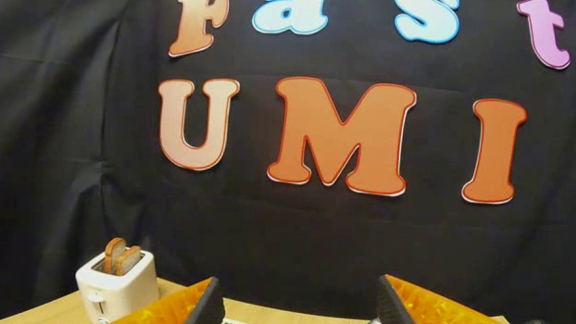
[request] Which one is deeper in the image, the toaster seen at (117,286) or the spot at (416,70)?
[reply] The spot at (416,70) is deeper.
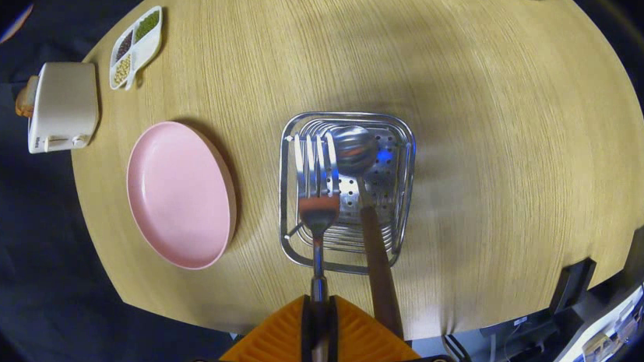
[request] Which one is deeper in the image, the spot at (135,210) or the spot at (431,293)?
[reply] The spot at (135,210) is deeper.
